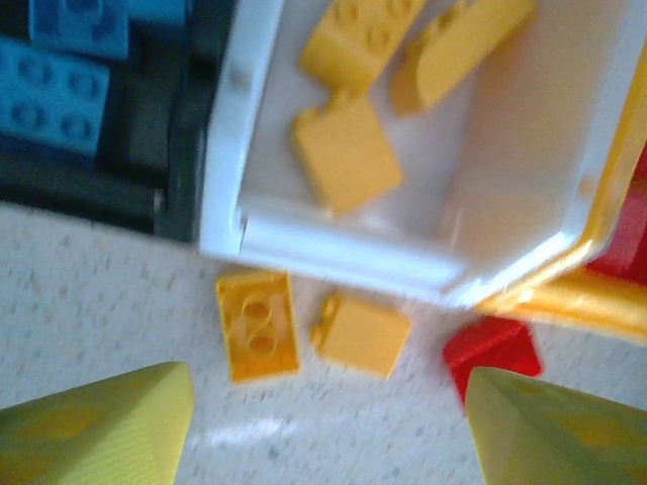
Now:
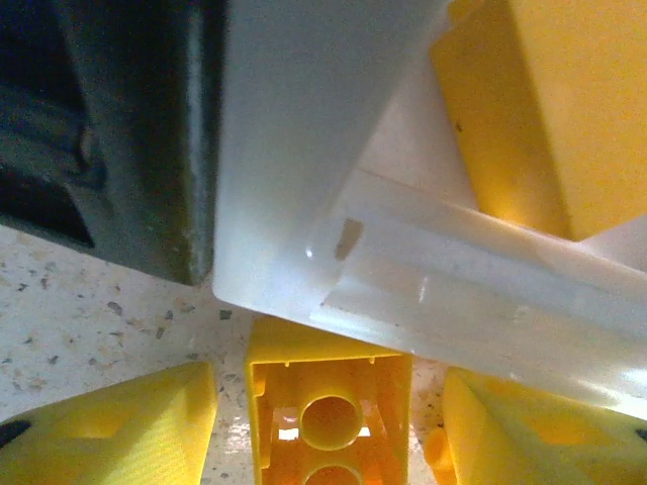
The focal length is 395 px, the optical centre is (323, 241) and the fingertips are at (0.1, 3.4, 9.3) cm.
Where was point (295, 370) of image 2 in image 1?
[239, 293]
